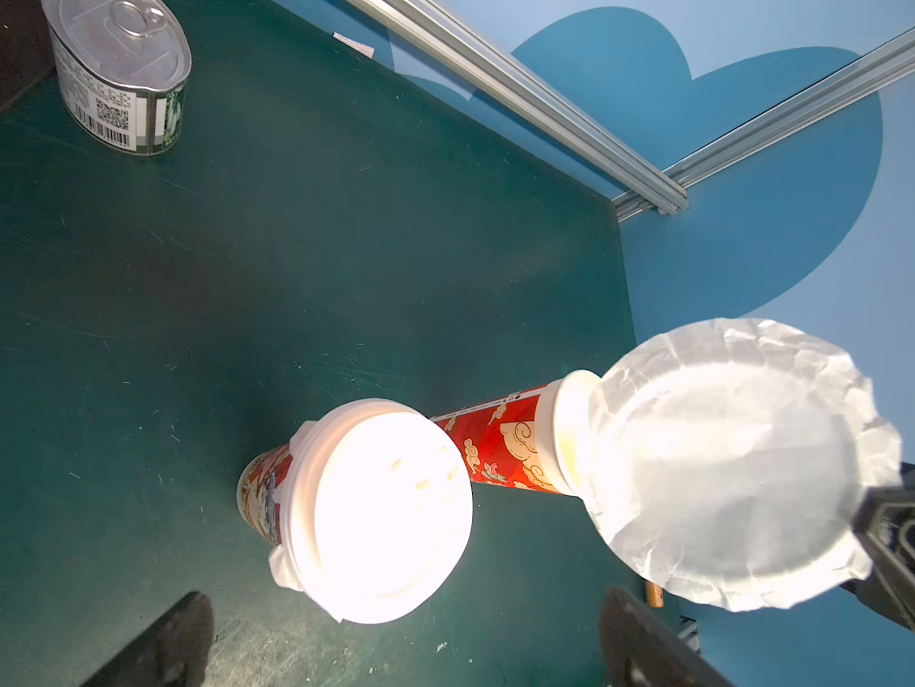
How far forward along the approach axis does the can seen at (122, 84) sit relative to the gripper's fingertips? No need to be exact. 22 centimeters.
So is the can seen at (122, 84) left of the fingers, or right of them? Left.
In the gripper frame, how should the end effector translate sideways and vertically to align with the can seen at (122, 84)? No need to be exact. Left by 17 centimeters, then up by 13 centimeters.
